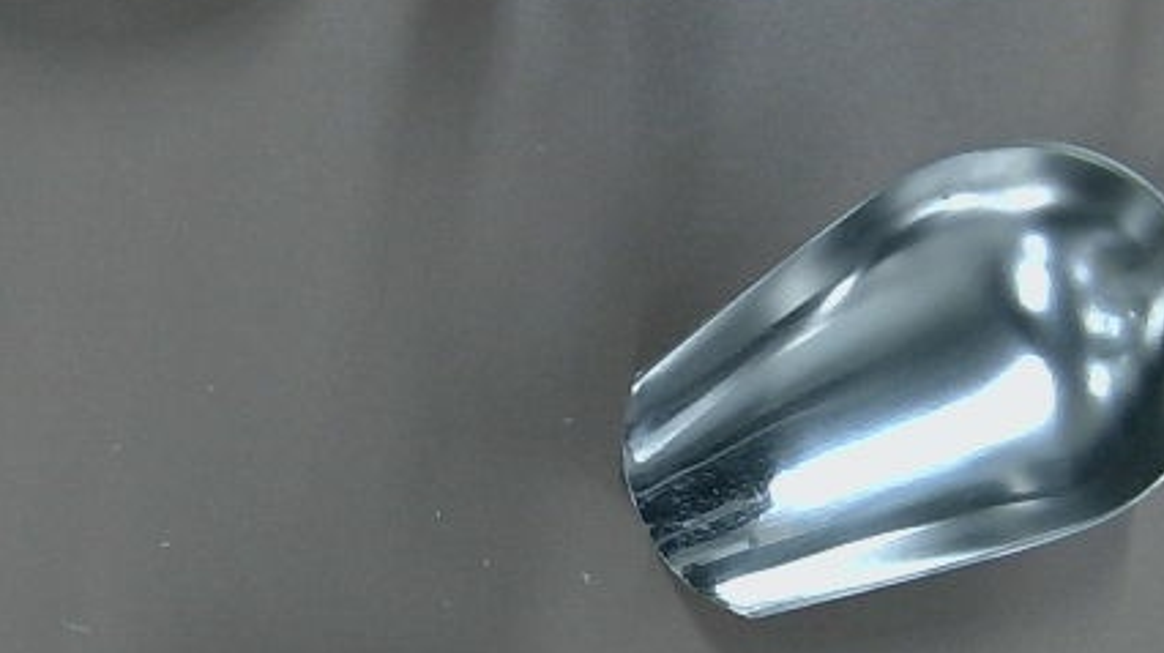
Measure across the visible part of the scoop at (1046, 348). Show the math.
Real span ~ 9.7 cm
Edges: (993, 151), (1093, 523)
Span in the image = sqrt((1093 - 993)**2 + (523 - 151)**2) = 385 px
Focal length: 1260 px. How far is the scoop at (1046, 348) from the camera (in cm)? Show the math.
Depth = focal length * real span / span in the image = 1260 * 9.7 / 385 = 31.7 cm
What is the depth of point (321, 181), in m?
0.359
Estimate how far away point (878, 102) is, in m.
0.359
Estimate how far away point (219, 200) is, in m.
0.359
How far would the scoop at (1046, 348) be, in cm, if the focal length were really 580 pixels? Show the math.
Depth = focal length * real span / span in the image = 580 * 9.7 / 385 = 14.6 cm
